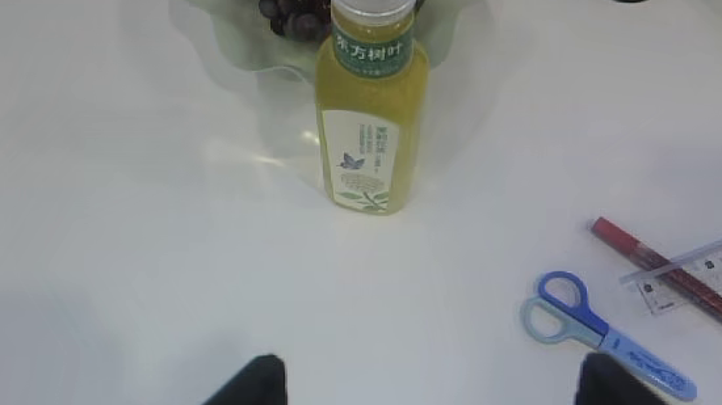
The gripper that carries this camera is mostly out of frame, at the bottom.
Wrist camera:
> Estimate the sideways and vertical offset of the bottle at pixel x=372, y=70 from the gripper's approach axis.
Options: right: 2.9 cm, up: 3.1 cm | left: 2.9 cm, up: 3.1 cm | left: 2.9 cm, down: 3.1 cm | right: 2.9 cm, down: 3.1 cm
left: 2.9 cm, up: 3.1 cm
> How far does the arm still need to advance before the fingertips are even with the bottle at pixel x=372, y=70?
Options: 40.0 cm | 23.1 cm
23.1 cm
